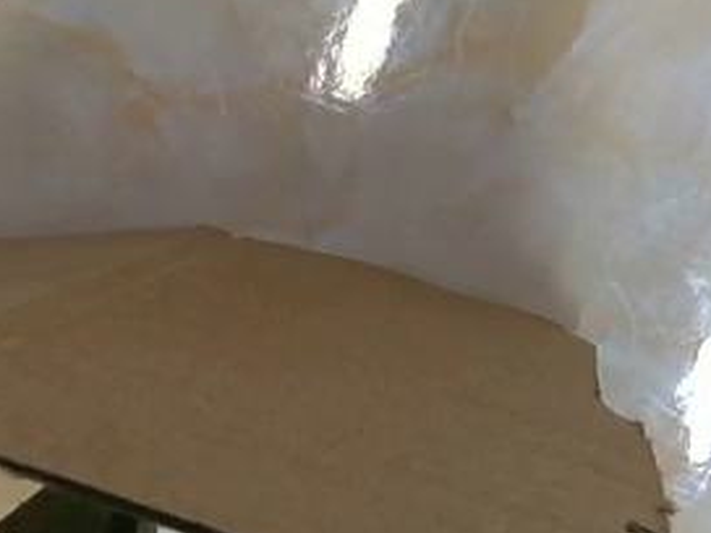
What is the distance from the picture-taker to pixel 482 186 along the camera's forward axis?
0.443 ft

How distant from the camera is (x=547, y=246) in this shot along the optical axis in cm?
13.5

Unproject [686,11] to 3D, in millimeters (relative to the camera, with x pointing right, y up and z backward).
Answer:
(38, 30, -126)

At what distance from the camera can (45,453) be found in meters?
0.075

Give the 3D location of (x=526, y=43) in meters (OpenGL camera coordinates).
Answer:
(0.020, 0.027, -0.129)

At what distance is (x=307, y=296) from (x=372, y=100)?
28mm

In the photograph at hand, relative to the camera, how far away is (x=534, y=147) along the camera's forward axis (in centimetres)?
13.3

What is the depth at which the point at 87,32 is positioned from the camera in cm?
13.8

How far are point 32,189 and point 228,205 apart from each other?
0.030m

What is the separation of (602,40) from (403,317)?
0.041 m

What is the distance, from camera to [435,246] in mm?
138

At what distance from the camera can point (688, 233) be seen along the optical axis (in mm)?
132

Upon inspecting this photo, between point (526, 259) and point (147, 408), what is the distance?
0.211ft

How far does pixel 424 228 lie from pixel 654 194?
0.092 ft

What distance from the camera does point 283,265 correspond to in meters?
0.133

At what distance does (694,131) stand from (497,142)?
0.074ft

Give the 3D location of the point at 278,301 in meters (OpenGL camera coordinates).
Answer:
(-0.009, -0.004, -0.121)

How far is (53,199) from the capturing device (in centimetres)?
14.5
